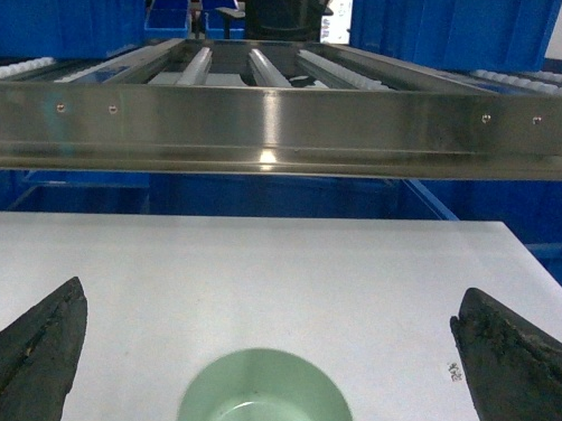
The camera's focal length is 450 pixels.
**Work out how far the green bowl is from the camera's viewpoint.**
Roughly 34.4 cm.

